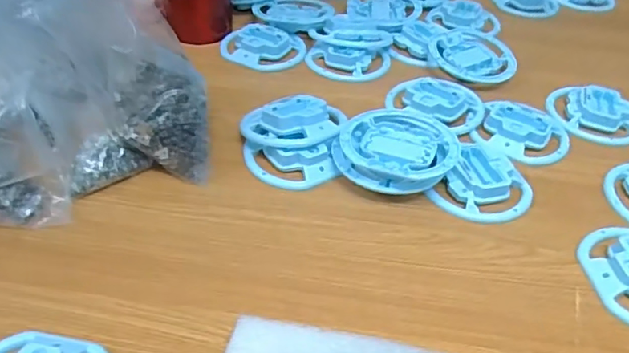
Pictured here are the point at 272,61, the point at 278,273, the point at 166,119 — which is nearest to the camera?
the point at 278,273

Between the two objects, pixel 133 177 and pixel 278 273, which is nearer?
pixel 278 273

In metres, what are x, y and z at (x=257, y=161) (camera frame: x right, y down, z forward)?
(-0.054, -0.014, 0.503)

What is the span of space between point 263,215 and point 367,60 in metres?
0.280

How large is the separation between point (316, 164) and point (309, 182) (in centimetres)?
1.8

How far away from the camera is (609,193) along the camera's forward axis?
505mm

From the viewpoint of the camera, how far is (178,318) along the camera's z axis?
0.376 metres

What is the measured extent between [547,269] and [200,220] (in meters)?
0.287

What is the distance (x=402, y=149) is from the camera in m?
0.484

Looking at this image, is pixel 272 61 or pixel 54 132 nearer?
pixel 54 132

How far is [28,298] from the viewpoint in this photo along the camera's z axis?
38.3cm

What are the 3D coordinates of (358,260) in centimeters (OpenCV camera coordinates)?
(3.5, 6.7, 42.5)

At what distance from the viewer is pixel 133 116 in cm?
45.5

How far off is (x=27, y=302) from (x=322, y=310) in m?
0.211

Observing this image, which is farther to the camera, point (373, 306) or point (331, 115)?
point (331, 115)

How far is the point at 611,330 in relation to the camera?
391mm

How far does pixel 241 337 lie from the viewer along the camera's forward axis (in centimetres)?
35.7

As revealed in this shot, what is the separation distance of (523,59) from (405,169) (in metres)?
0.344

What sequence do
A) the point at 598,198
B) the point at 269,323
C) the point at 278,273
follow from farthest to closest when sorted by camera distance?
the point at 598,198 > the point at 278,273 > the point at 269,323

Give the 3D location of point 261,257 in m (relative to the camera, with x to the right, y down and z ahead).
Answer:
(-0.041, 0.064, 0.417)

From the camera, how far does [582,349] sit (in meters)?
0.377

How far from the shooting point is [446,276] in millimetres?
417

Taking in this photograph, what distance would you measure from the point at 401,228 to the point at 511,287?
9.9 centimetres
